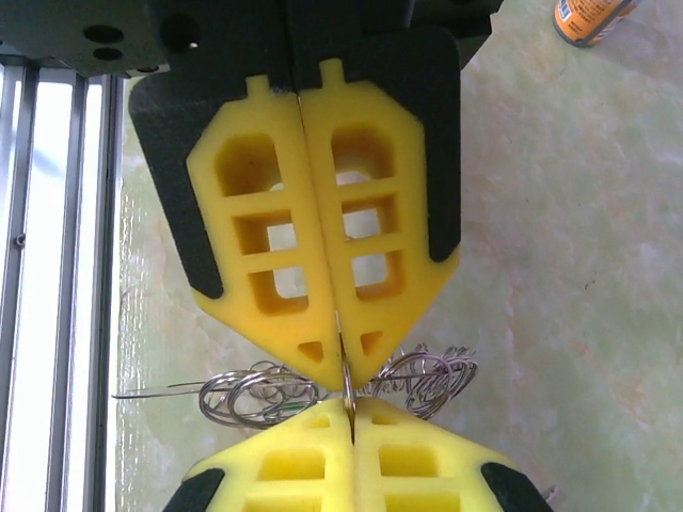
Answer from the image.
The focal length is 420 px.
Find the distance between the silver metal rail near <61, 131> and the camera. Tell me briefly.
Approximately 270 millimetres.

